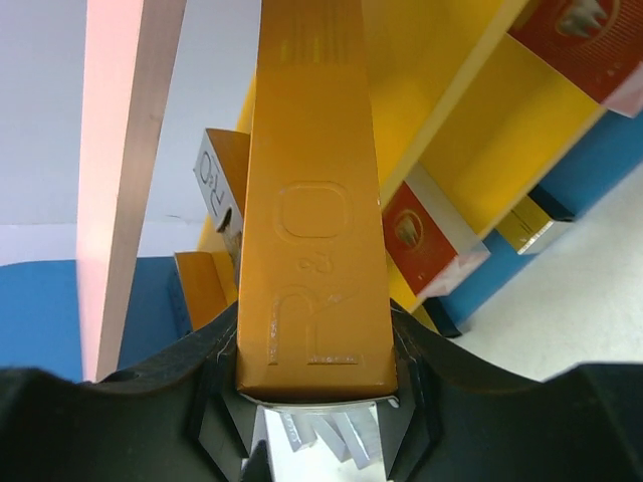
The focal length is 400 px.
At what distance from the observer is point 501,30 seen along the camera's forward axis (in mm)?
169

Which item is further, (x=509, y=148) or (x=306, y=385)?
(x=509, y=148)

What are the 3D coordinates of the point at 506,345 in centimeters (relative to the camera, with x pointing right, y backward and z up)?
(21.4, -44.8, -12.1)

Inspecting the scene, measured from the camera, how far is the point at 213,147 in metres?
0.325

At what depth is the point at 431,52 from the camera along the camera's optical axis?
18.9 cm

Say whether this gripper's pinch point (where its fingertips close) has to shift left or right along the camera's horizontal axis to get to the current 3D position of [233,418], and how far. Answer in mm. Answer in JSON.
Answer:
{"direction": "left", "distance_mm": 18}

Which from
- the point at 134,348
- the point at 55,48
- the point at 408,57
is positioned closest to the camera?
the point at 408,57

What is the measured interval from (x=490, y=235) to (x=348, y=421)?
372 mm

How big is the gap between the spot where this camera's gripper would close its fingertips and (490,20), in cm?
13.4

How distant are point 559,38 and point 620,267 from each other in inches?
9.22

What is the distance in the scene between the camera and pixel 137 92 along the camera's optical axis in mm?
130

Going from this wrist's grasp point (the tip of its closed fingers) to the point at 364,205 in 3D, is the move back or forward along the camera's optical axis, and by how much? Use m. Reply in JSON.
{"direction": "back", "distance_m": 0.036}

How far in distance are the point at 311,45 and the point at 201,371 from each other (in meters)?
0.114

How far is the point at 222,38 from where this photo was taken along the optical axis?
51.2cm

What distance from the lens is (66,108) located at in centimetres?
55.1

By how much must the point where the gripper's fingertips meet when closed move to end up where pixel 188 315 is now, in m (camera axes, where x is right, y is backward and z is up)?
(-0.127, -0.242, -0.057)

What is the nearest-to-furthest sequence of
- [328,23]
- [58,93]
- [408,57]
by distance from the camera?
[328,23] < [408,57] < [58,93]

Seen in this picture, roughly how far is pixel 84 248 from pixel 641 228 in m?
0.470

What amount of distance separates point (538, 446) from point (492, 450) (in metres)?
0.012

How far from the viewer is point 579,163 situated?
37.5 centimetres

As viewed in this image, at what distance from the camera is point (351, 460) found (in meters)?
0.686

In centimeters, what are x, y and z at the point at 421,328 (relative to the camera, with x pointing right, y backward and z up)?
(2.6, -10.0, -2.3)

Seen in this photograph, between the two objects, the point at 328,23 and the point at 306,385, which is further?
the point at 328,23

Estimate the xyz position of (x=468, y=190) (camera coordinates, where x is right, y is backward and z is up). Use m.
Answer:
(0.122, -0.324, 0.041)

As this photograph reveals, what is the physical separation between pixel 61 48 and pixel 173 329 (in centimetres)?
35.4

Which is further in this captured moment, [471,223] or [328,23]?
[471,223]

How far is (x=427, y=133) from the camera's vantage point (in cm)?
20.0
